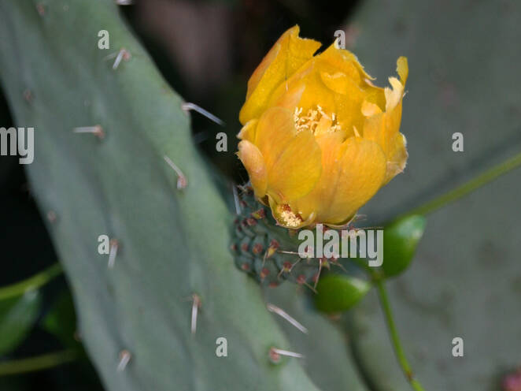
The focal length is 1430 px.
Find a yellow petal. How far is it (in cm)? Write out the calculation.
Position in the image: (275, 71)
Endpoints: (240, 121), (301, 39)
Size in pixels = √((301 - 240)² + (121 - 39)²) = 102 px
Physical size ≈ 3.2 cm
Depth = focal length · physical size / size in pixels = 1430 · 3.2 / 102 = 44.9 cm
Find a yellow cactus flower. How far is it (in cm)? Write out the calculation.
Position in the image: (319, 131)
Endpoints: (313, 39), (326, 223)
Size in pixels = √((326 - 313)² + (223 - 39)²) = 184 px
Physical size ≈ 5.6 cm
Depth = focal length · physical size / size in pixels = 1430 · 5.6 / 184 = 43.5 cm
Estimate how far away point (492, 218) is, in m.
0.733
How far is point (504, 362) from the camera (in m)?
0.715
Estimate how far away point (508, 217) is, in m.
0.732
